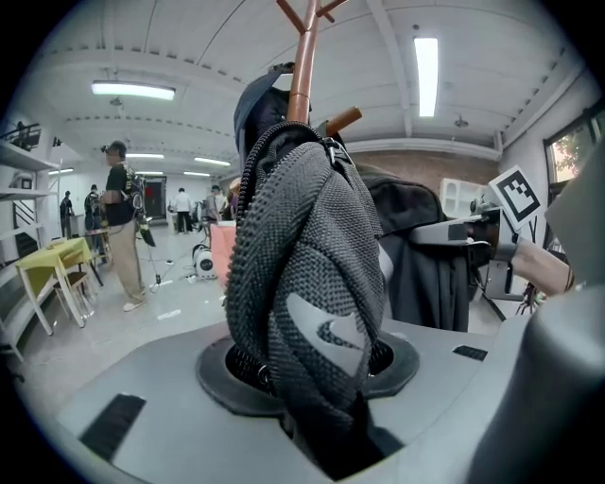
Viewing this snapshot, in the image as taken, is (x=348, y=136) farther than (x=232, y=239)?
Yes

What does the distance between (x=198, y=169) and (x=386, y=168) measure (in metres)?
5.57

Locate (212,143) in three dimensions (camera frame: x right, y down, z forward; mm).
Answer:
(-2593, -2781, 3147)

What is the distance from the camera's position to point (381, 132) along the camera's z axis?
2362 millimetres

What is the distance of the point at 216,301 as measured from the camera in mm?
1444

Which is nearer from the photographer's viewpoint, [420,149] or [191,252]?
[420,149]

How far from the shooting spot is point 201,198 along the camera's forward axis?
4177mm

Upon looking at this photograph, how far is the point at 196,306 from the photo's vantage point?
4.200 feet

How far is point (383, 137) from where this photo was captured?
2532mm

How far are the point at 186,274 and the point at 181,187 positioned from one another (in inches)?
154.98

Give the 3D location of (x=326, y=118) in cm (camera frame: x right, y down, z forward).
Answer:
(43.2, -238.4, 224.5)

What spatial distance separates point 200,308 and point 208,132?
3.84 m

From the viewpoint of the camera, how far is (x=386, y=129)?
222.2cm

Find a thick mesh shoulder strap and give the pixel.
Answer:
(312,285)

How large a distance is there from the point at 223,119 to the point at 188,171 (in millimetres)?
2858

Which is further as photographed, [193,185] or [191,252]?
[193,185]

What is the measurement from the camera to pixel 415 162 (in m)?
2.21

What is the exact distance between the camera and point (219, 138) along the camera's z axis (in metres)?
2.96
